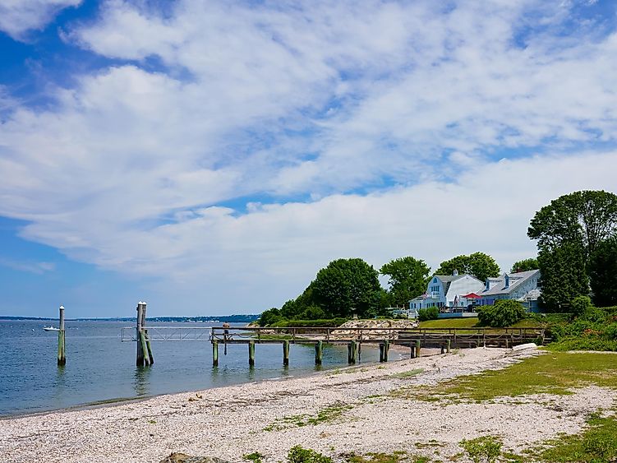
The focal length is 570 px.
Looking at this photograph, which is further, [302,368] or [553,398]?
[302,368]

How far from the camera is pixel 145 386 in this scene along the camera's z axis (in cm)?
3230

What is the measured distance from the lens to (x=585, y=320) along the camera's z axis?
1902 inches

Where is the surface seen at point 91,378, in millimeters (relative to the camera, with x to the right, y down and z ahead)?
(-13968, 9472, 36460)

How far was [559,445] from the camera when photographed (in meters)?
11.7

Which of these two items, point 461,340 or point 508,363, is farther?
point 461,340

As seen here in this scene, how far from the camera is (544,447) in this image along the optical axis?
1160 cm

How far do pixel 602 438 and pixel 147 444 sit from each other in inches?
398

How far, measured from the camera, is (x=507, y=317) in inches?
2336

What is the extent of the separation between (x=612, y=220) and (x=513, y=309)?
2956 centimetres

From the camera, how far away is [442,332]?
5818cm

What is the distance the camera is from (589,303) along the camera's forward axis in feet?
201

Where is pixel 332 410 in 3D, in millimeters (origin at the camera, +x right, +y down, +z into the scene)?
(720, 5444, 17399)

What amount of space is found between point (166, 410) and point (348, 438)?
8381 millimetres

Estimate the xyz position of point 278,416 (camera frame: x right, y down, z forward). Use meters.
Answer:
(-0.89, 5.41, 16.70)

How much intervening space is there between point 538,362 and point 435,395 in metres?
12.2

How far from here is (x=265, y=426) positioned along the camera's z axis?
15201mm

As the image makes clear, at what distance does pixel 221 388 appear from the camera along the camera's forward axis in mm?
25796

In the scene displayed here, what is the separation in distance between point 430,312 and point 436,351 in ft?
101

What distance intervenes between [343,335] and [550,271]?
2612cm

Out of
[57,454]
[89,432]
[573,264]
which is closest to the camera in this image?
[57,454]

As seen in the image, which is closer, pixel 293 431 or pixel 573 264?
pixel 293 431

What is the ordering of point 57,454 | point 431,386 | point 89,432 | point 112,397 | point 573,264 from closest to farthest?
point 57,454, point 89,432, point 431,386, point 112,397, point 573,264
